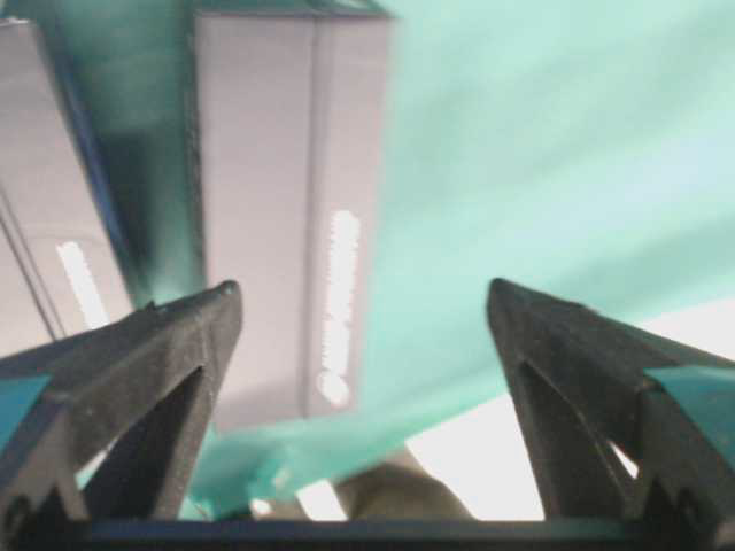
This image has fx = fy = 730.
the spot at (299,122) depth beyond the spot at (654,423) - 0.117 m
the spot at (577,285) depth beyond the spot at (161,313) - 0.250 m
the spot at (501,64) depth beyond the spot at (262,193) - 0.090 m
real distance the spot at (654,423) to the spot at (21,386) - 0.082 m
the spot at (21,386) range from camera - 0.098 m
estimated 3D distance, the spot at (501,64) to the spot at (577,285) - 0.137 m
